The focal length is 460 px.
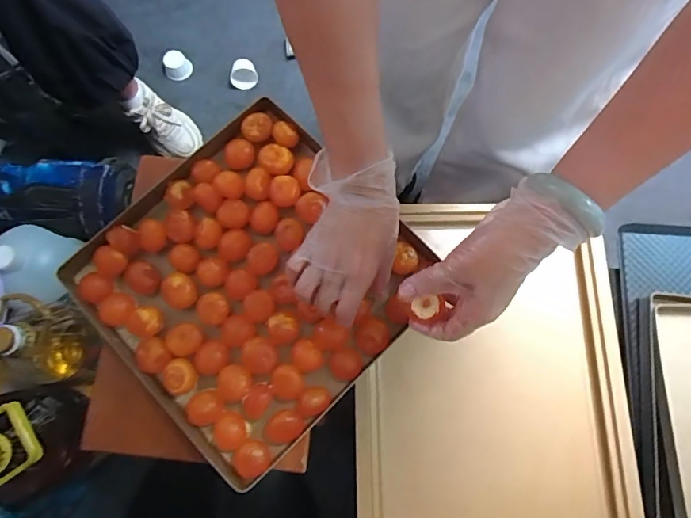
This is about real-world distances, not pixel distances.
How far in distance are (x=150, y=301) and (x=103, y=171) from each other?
2.041 feet

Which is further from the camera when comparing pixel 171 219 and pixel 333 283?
pixel 171 219

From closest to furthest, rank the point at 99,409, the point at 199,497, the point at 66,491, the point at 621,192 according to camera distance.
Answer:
1. the point at 621,192
2. the point at 99,409
3. the point at 66,491
4. the point at 199,497

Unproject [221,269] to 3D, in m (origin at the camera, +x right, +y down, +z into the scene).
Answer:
(-0.122, 0.011, 0.451)

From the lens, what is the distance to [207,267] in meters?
0.44

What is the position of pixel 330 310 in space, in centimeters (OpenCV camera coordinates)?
(-1.3, 4.5, 40.5)

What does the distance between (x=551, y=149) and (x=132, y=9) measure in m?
1.21

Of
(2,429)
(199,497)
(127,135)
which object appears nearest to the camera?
(2,429)

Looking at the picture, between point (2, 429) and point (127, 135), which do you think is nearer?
point (2, 429)

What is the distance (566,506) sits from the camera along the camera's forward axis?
57.5 cm

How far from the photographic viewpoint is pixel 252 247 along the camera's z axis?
458 millimetres

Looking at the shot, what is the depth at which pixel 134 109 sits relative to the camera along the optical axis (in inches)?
40.49

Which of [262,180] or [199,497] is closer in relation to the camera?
[262,180]

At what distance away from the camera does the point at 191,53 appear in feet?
4.11

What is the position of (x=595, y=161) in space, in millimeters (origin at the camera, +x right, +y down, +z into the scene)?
(167, -65, 305)

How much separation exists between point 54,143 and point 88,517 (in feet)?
3.01

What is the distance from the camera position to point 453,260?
0.34 meters

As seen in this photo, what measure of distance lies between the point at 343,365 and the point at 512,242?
0.20 m

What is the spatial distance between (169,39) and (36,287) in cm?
75.8

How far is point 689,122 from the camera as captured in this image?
0.27m

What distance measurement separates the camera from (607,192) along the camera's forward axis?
0.30m

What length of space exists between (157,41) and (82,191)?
0.57m

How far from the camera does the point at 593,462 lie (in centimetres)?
57.4
